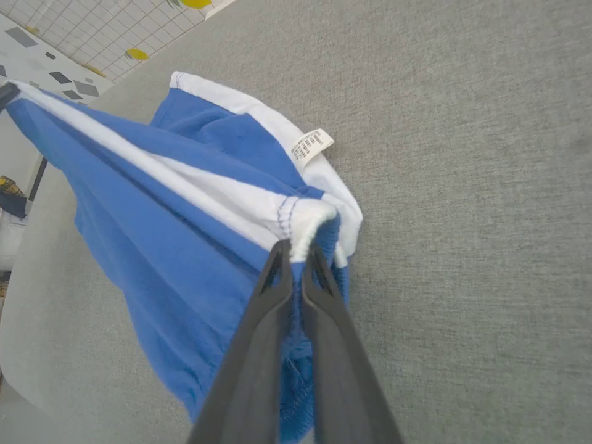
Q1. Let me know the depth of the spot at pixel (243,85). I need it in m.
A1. 0.256 m

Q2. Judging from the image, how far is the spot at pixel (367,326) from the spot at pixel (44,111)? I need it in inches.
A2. 11.2 in

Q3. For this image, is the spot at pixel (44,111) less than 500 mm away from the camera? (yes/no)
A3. yes

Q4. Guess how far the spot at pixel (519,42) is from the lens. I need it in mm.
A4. 147 mm

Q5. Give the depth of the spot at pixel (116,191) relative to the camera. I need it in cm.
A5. 17.9 cm

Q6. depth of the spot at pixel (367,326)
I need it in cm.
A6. 15.2 cm

